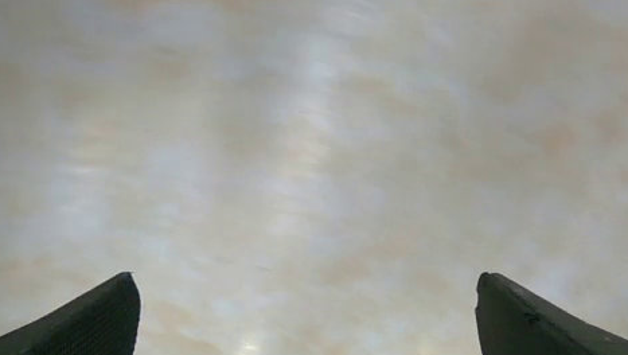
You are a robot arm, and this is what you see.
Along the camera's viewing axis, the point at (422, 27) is 26.4 cm out.
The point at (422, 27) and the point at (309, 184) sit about 8.8 cm from each other.
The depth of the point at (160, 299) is 27.9 cm.
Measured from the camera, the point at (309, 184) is 27.8 cm away.
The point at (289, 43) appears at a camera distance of 24.9 cm.
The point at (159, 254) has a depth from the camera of 26.9 cm.
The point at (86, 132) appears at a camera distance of 23.7 cm.
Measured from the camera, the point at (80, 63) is 22.7 cm away.
